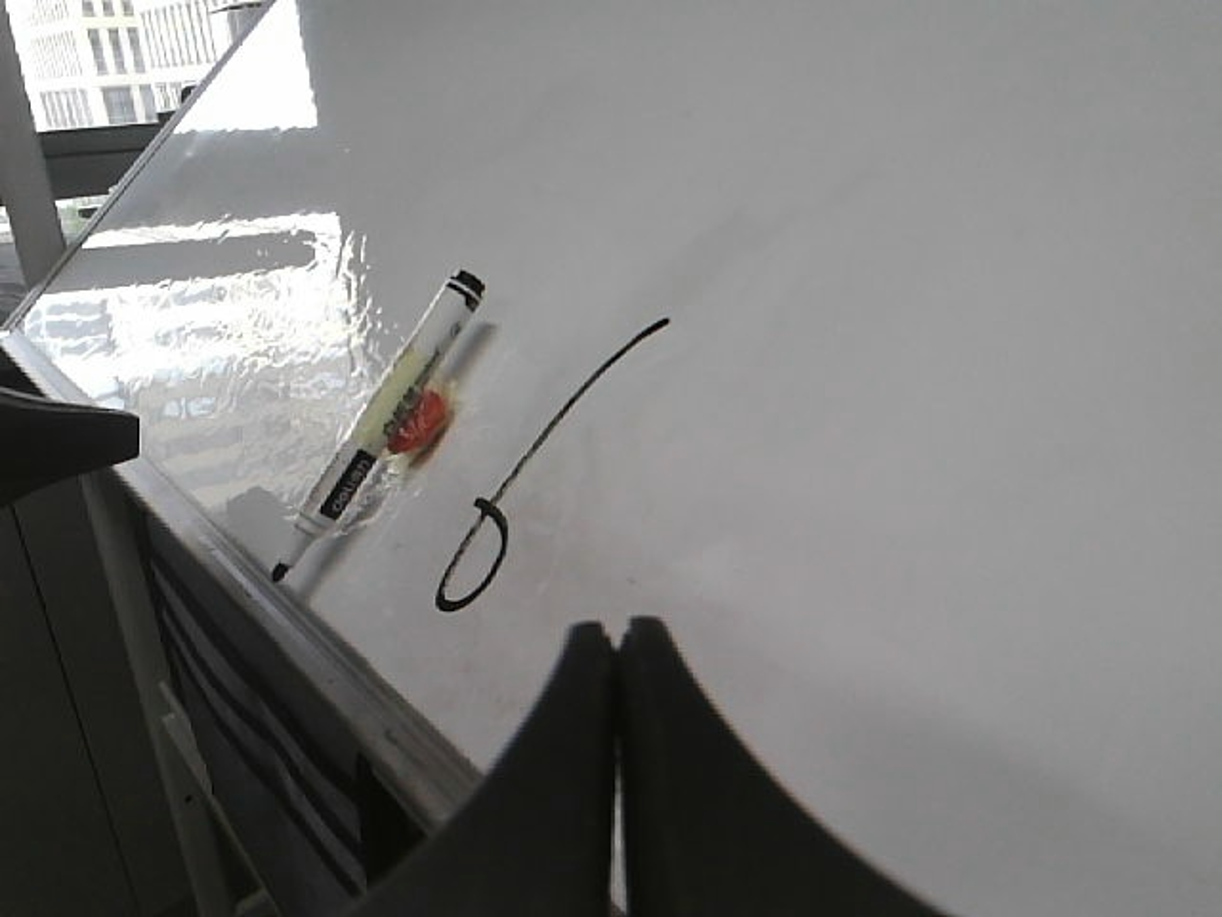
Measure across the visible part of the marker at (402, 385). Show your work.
True size ≈ 14.2 cm
Edge pixels: (278, 581), (472, 276)
Size in the image = √((472 − 278)² + (581 − 276)²) = 361 px
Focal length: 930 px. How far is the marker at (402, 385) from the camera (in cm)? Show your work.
Depth = focal length × true size / size in the image = 930 × 14.2 / 361 = 36.6 cm
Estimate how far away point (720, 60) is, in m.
0.396
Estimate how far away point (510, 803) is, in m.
0.074
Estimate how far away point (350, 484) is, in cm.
35.5
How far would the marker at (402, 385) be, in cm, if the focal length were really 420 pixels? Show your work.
Depth = focal length × true size / size in the image = 420 × 14.2 / 361 = 16.5 cm
